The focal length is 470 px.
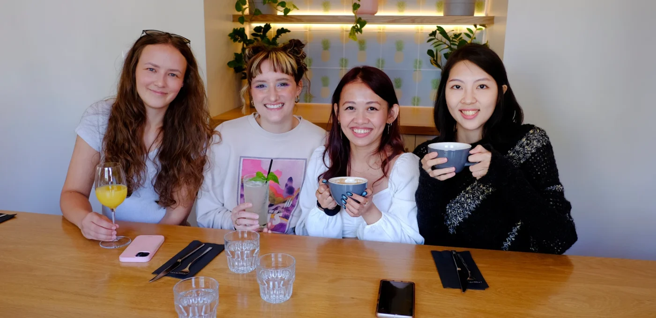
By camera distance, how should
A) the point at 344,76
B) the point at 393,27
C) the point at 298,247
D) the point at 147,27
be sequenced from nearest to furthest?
the point at 298,247
the point at 344,76
the point at 147,27
the point at 393,27

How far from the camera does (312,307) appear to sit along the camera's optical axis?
40.6 inches

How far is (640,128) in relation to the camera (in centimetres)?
223

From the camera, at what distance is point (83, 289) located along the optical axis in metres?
1.11

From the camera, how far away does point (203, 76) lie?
9.09 ft

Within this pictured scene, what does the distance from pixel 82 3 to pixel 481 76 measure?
7.86 ft

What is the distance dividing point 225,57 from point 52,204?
1.47 metres

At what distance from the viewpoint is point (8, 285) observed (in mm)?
1125

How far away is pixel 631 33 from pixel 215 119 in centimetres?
222

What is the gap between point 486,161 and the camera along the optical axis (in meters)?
1.34

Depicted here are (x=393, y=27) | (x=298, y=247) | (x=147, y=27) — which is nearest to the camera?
(x=298, y=247)

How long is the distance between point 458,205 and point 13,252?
135 centimetres

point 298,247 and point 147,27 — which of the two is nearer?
point 298,247

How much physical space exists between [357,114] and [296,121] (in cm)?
45

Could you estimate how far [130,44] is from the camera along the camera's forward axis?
2.80 meters

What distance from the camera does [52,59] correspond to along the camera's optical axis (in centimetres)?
287

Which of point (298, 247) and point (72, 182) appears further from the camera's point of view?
point (72, 182)

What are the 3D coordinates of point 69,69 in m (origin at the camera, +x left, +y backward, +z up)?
(1.58, -2.88, 0.55)

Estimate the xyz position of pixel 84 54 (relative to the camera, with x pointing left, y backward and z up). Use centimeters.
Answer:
(148, -285, 63)

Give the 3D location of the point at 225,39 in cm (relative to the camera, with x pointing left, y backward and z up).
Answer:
(67, -308, 79)

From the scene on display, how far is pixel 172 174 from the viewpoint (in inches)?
72.2

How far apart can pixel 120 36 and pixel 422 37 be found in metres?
2.00

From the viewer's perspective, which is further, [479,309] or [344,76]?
[344,76]
